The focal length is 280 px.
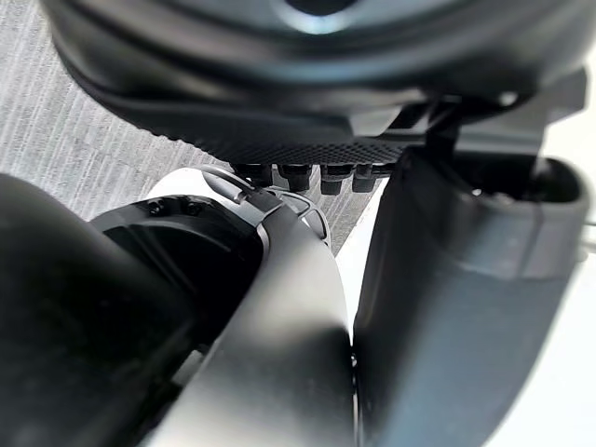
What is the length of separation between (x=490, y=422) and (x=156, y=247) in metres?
0.097

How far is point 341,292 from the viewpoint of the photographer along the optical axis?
97 mm

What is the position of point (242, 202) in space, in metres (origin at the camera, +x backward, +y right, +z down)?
(-0.147, -0.036, -0.018)

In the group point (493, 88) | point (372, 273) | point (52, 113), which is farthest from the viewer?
point (52, 113)

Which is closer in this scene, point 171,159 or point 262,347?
point 262,347

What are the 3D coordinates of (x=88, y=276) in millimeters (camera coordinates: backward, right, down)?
(-47, -38, 7)

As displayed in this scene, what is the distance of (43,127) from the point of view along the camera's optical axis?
554 millimetres

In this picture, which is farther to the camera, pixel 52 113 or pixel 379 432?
pixel 52 113

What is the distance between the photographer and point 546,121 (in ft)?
0.152

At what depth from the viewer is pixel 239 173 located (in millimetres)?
136

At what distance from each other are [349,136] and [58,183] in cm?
75.6

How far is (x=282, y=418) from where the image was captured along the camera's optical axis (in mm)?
53

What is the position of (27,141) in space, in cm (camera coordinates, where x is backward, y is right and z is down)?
(-55.5, -57.7, -19.6)

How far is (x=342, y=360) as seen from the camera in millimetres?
73

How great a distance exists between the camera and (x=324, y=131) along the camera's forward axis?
6.1 centimetres

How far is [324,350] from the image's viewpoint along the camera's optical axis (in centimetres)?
7.0

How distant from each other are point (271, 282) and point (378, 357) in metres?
0.032

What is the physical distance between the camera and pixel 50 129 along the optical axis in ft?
1.828

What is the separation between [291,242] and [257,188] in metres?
0.068

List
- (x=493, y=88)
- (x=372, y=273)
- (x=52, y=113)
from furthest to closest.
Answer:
(x=52, y=113)
(x=372, y=273)
(x=493, y=88)

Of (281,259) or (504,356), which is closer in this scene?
(504,356)

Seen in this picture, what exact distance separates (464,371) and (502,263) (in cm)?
2.2

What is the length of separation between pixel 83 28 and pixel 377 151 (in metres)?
0.064
